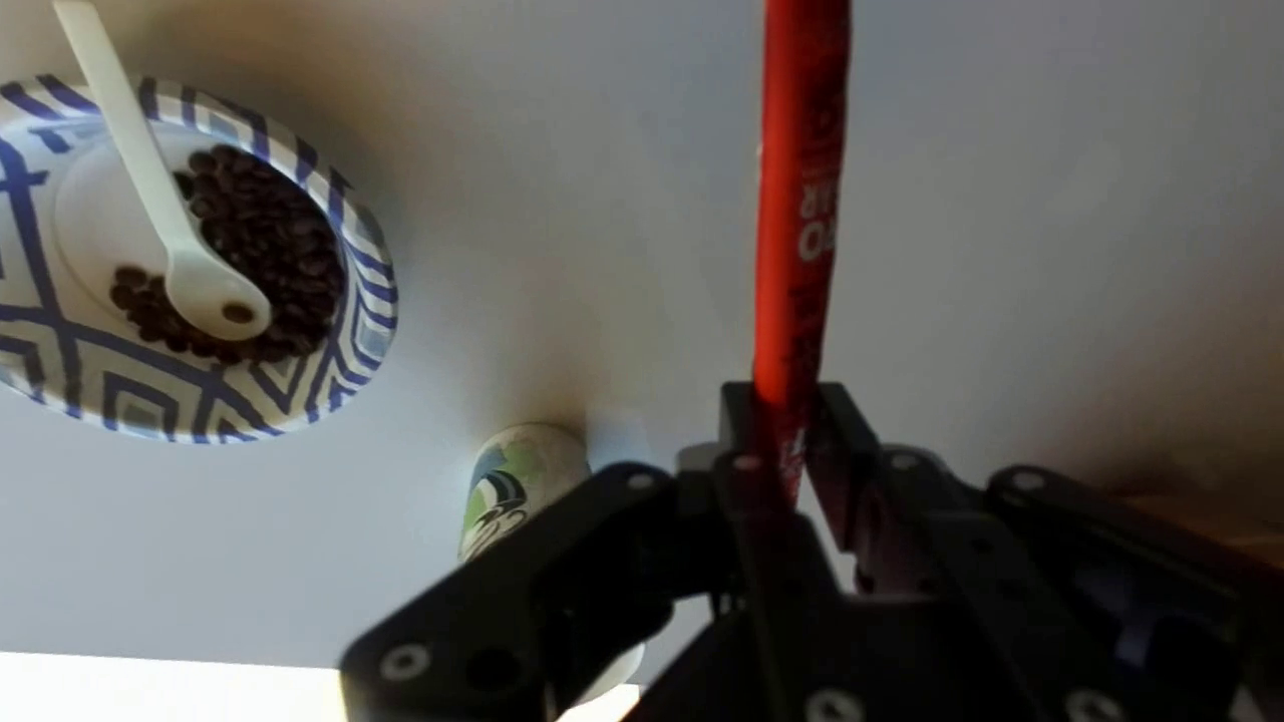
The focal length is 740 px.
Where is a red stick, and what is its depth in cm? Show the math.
Position in the image: (799, 274)
Edges: (758, 247), (833, 250)
Apparent size = √((833 - 758)² + (250 - 247)²) = 75 px
Physical size ≈ 1.3 cm
Distance from the camera = focal length × physical size / apparent size = 740 × 1.3 / 75 = 12.8 cm
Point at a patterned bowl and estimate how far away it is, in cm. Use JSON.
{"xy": [117, 382], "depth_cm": 28.1}
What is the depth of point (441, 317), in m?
0.32
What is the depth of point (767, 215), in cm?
12.9
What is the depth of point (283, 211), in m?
0.27
